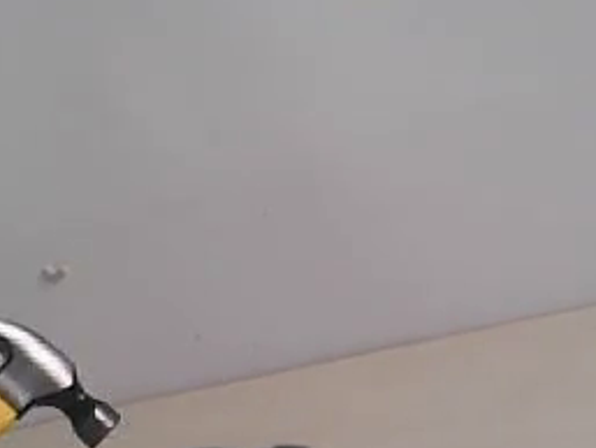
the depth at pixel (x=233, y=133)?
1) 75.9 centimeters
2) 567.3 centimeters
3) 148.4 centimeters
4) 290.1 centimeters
1
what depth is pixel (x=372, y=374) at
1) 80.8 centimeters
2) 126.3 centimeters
1
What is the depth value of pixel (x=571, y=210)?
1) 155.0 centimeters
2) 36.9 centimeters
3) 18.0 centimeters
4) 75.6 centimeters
4
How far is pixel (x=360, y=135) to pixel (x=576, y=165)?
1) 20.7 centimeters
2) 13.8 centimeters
2
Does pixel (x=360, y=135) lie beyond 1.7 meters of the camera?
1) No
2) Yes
1
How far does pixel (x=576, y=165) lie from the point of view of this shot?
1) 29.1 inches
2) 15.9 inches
1
